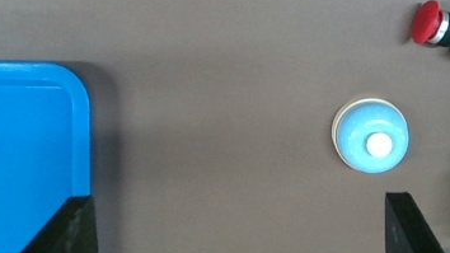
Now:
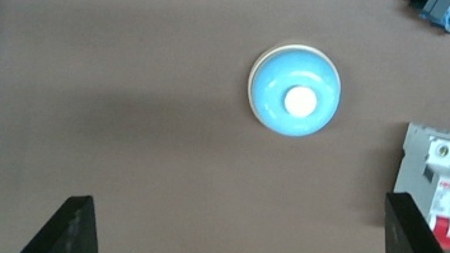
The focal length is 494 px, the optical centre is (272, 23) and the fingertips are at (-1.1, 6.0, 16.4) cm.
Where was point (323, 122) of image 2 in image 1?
[400, 157]
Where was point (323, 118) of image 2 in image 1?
[399, 154]
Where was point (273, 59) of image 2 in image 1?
[350, 113]
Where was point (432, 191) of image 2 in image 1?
out of view
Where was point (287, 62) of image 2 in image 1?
[362, 115]
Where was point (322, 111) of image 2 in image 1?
[397, 149]
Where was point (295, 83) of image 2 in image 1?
[372, 131]
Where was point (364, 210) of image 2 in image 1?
[446, 225]
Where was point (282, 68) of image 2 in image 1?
[359, 120]
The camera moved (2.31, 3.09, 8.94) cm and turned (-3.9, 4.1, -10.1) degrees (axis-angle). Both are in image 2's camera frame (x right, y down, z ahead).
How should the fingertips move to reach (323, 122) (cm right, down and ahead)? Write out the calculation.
In image 1: (400, 157)
Lens distortion: small, but the parallax is too slight for a reliable depth
Estimated depth ≈ 32.4 cm
Right of the camera = (x - centre x) × depth / focal length = (323 - 272) × 32.4 / 494 = 3.3 cm
Down from the camera = (y - centre y) × depth / focal length = (122 - 23) × 32.4 / 494 = 6.5 cm
Offset = (right, down, depth) - fingertips = (3.3, 6.5, 32.4) - (-1.1, 6.0, 16.4) = (4.4, 0.5, 16.0) cm
Is that point where the fingertips would close? no
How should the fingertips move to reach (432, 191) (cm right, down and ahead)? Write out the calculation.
In image 1: out of view, so can't triangulate
Estimated depth ≈ 30.3 cm
Right of the camera = (x - centre x) × depth / focal length = (432 - 272) × 30.3 / 494 = 9.8 cm
Down from the camera = (y - centre y) × depth / focal length = (191 - 23) × 30.3 / 494 = 10.3 cm
Offset = (right, down, depth) - fingertips = (9.8, 10.3, 30.3) - (-1.1, 6.0, 16.4) = (10.9, 4.3, 13.9) cm
Is that point where the fingertips would close? no
